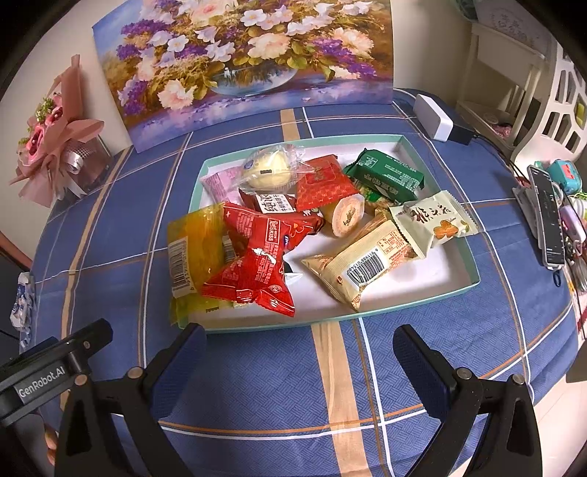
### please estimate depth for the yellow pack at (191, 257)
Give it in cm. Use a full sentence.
From the lens, the yellow pack at (191, 257) is about 16.7 cm away.

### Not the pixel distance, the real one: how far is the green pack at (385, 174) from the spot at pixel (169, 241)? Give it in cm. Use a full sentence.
The estimated distance from the spot at pixel (169, 241) to the green pack at (385, 174) is 21.6 cm.

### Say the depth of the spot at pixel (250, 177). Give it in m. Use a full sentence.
The estimated depth of the spot at pixel (250, 177) from the camera is 0.217 m.

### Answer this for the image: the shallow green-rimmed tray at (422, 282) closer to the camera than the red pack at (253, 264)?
No

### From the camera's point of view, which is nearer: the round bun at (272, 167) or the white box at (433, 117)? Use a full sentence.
The nearer to the camera, of the round bun at (272, 167) and the white box at (433, 117), is the round bun.

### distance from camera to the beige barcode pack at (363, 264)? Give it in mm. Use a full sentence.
The beige barcode pack at (363, 264) sits 176 mm from the camera.

